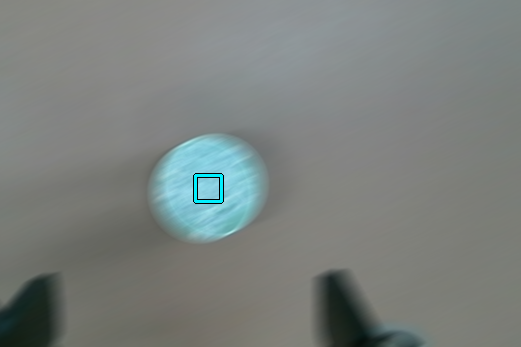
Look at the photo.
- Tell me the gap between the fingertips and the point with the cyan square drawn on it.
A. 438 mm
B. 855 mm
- A. 438 mm
